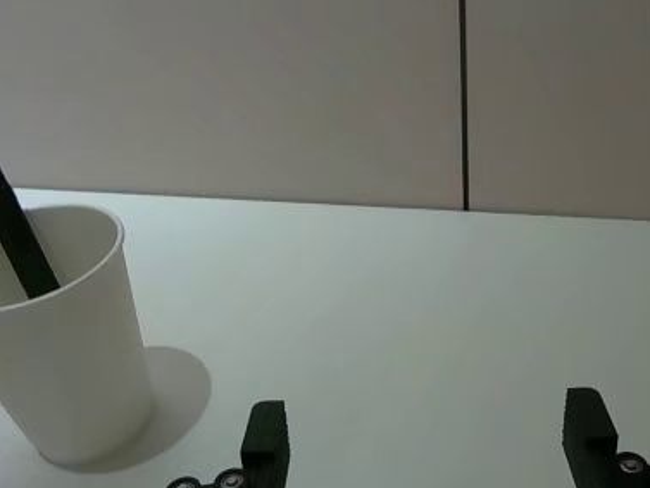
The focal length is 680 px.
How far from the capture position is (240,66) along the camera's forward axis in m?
0.514

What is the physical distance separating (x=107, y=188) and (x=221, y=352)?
258mm

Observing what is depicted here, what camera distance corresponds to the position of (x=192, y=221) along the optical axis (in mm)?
566

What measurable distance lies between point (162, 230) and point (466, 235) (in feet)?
0.792

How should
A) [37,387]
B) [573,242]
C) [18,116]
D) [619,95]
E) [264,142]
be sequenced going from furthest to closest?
[18,116] → [264,142] → [573,242] → [619,95] → [37,387]

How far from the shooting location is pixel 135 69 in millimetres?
544

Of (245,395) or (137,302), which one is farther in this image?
(137,302)

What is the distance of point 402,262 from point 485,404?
14.0 centimetres

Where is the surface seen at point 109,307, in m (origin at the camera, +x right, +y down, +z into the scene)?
(-0.098, 0.029, 0.329)

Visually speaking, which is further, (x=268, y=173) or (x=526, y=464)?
(x=268, y=173)

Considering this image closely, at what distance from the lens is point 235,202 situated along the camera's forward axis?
58.2 cm

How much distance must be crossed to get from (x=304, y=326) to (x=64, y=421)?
0.150 metres

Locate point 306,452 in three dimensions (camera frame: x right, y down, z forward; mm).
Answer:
(-9, 109, 362)

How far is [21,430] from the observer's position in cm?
36.2

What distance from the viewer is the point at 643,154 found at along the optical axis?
0.455 meters

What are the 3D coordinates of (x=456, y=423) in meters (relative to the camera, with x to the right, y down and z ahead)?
(0.071, 0.096, 0.363)

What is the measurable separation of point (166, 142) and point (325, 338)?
0.243m

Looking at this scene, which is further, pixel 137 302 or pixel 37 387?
pixel 137 302

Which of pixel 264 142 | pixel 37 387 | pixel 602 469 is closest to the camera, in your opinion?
pixel 602 469

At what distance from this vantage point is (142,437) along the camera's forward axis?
0.383 meters

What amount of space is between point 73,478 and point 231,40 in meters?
0.307

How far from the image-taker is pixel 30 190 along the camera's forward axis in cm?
64.9

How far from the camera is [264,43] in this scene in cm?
49.7
